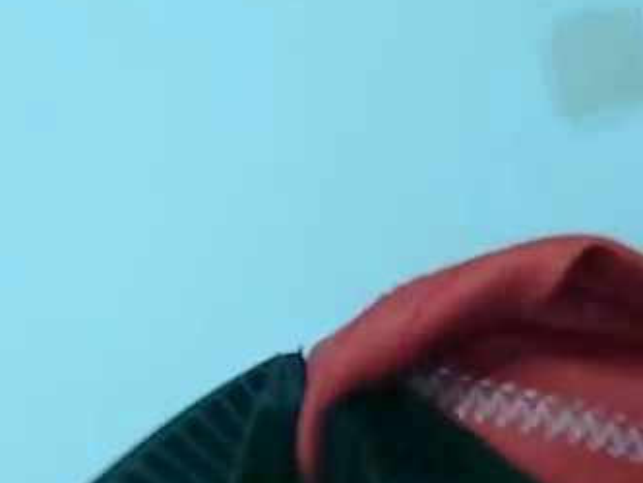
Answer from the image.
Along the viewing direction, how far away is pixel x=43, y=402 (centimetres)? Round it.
54 centimetres

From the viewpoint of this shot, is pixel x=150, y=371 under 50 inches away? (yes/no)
yes

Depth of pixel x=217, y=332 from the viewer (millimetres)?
538 millimetres

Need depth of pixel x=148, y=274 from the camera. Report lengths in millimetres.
533 millimetres

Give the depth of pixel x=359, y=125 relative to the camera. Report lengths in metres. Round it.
0.52 metres

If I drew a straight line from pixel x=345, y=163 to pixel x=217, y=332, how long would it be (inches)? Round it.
5 inches

